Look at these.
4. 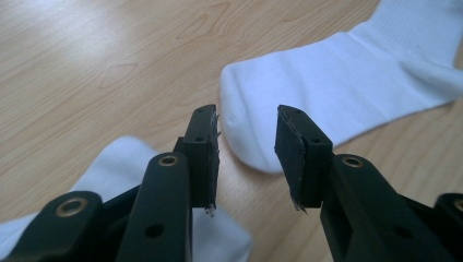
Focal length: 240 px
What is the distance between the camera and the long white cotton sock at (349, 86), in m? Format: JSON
{"result_m": 0.173}
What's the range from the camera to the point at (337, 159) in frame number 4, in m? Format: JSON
{"result_m": 0.076}
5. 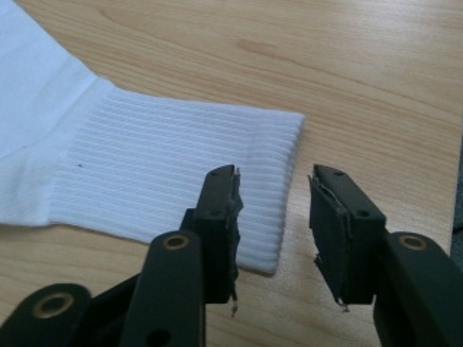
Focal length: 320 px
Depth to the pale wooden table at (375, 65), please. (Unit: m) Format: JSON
{"result_m": 0.158}
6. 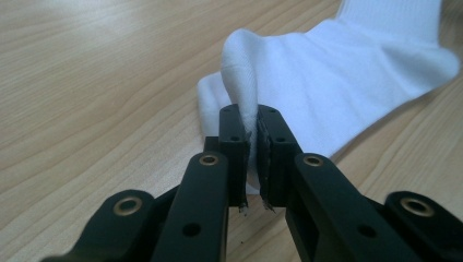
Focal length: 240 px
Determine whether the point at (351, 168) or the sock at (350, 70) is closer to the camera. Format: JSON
{"result": "point at (351, 168)"}
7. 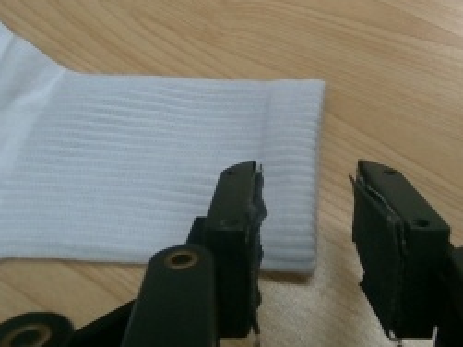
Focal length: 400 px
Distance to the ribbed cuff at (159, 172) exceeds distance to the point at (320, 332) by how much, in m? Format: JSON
{"result_m": 0.029}
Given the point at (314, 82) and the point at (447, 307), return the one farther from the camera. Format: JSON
{"result": "point at (314, 82)"}
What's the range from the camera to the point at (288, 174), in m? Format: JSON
{"result_m": 0.137}
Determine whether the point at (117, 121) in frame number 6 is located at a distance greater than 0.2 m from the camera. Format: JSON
{"result": false}
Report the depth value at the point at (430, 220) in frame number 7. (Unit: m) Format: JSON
{"result_m": 0.070}
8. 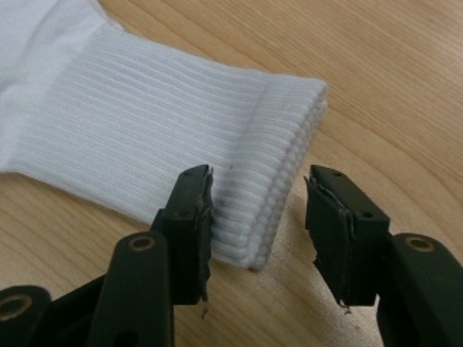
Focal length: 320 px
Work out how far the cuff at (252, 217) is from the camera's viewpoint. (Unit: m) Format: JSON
{"result_m": 0.100}
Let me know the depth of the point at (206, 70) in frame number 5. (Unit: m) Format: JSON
{"result_m": 0.169}
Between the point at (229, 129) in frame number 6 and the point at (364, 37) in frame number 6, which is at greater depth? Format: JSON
{"result": "point at (364, 37) in frame number 6"}
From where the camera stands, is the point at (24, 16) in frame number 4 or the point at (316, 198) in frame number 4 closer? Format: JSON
{"result": "point at (316, 198) in frame number 4"}
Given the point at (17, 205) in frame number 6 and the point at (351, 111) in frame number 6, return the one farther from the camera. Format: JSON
{"result": "point at (351, 111) in frame number 6"}
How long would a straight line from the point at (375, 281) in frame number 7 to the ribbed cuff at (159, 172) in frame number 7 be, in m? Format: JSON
{"result_m": 0.086}
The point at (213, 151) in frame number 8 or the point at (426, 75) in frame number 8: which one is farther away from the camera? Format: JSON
{"result": "point at (426, 75) in frame number 8"}
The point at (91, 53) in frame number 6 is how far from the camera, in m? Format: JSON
{"result_m": 0.172}
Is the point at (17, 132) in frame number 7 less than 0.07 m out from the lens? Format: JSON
{"result": false}
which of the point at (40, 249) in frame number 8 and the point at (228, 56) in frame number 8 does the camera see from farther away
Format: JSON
{"result": "point at (228, 56) in frame number 8"}
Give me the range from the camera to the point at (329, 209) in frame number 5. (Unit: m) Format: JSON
{"result_m": 0.081}
